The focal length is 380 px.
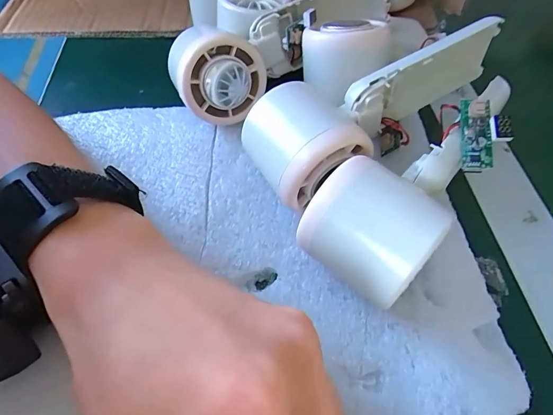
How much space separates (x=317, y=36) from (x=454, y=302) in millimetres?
172

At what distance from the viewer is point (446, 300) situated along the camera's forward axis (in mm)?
196

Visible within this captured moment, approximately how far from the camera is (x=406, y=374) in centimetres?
17.5

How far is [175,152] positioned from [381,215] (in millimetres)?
145

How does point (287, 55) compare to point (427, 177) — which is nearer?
point (427, 177)

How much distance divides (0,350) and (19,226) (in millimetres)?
48

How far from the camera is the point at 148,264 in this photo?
0.464ft

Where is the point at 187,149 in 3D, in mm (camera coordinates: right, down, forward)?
(-58, -38, 252)

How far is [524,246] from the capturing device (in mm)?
226

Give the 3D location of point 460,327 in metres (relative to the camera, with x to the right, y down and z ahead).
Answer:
(0.090, 0.059, 0.188)

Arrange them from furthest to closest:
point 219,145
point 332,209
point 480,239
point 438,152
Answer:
point 219,145
point 480,239
point 438,152
point 332,209

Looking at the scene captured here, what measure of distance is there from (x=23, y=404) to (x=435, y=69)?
270 mm

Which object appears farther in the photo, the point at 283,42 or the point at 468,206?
the point at 283,42

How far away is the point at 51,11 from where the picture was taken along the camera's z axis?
36.0cm

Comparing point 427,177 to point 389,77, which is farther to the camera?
point 389,77

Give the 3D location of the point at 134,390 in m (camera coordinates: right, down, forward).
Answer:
(-0.039, 0.051, 0.107)

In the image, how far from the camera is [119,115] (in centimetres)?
27.3

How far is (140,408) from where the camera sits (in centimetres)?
10.5

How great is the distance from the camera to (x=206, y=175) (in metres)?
0.241

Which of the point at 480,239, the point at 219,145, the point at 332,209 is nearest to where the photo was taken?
the point at 332,209

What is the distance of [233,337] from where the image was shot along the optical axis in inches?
4.35

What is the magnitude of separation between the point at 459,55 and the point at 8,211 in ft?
0.808

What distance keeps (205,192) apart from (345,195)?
0.095 meters
